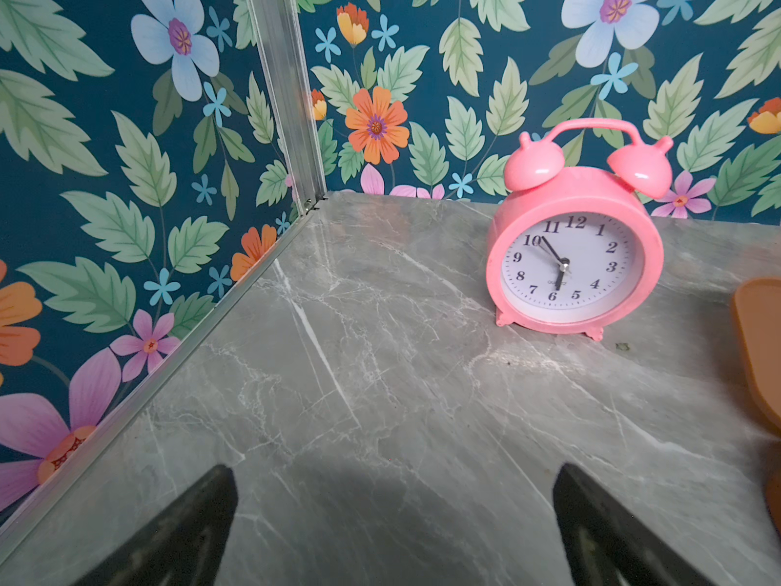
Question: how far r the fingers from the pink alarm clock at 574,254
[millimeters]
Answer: 187

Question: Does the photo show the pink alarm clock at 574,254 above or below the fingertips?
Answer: above

